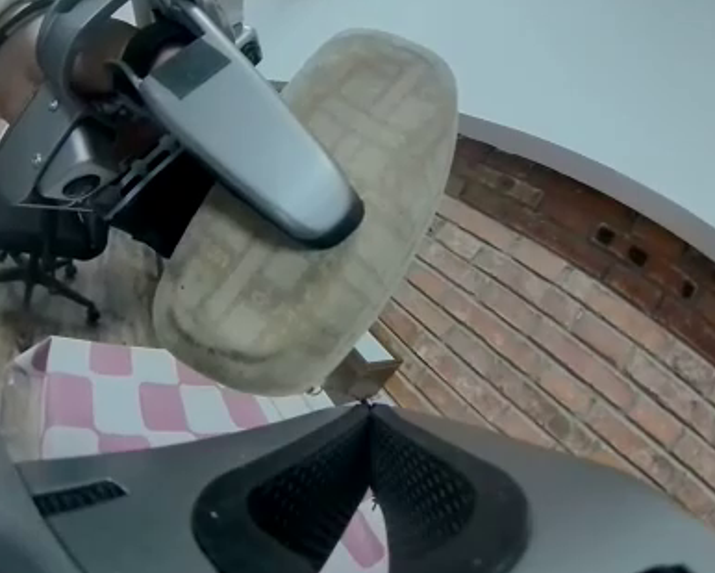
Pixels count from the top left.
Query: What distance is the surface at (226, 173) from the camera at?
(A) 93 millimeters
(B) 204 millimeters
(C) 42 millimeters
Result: (A)
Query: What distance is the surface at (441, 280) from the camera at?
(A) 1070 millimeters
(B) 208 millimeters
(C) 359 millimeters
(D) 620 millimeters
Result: (D)
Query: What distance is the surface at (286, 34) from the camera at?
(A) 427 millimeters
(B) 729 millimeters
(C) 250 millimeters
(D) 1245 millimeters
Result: (D)
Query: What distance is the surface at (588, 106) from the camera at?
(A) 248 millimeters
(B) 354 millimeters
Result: (B)
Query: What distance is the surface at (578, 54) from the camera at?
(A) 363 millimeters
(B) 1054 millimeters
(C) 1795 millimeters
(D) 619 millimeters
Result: (A)
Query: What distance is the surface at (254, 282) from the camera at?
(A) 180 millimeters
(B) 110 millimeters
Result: (B)
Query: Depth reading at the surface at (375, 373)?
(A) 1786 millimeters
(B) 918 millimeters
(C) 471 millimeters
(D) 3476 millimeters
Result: (C)
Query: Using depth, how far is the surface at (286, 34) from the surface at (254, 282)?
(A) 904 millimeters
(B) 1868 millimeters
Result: (B)
